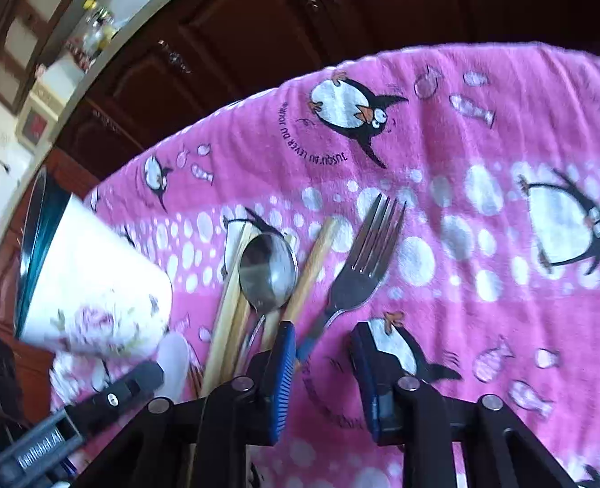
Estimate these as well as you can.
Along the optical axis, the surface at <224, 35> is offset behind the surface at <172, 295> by 0.356 m.
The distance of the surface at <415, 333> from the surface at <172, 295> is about 0.184 m.
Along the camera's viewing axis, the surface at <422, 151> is 0.129 m out.
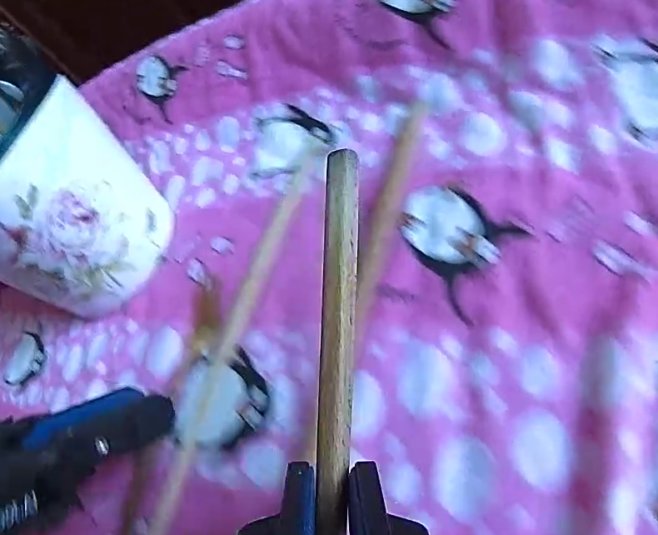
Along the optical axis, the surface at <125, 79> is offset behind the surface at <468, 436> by 0.211 m.
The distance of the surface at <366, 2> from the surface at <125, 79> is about 0.205 m.
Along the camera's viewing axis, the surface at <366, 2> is 0.250 m out.
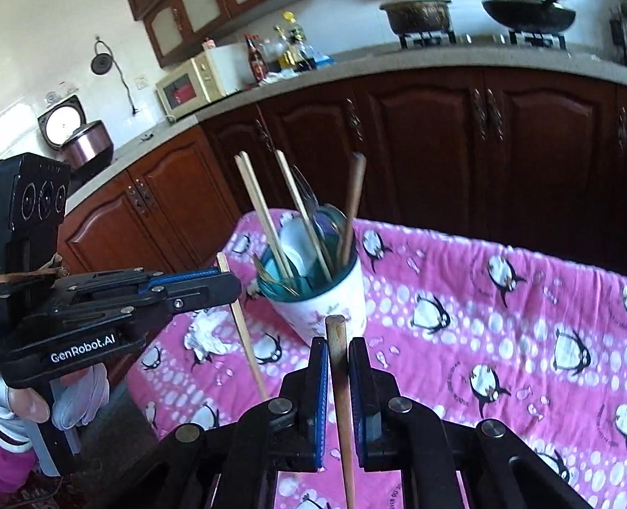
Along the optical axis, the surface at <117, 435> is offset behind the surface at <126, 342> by 0.804 m.
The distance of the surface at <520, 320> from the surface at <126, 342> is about 0.378 m.
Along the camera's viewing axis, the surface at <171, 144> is 1.171 m out.
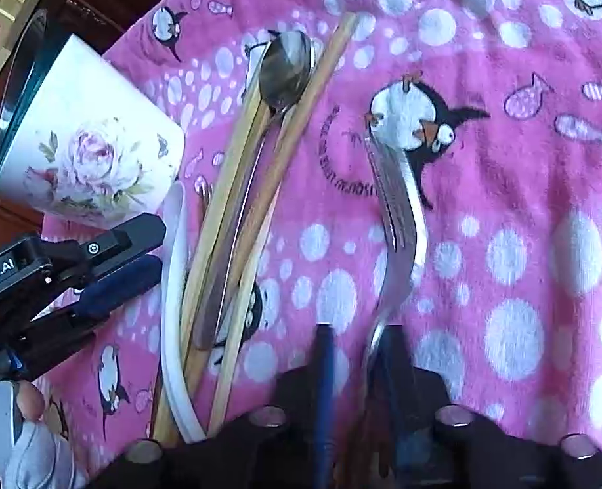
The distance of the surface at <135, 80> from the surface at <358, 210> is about 0.297 m.
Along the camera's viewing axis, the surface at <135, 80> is 0.339 m out.
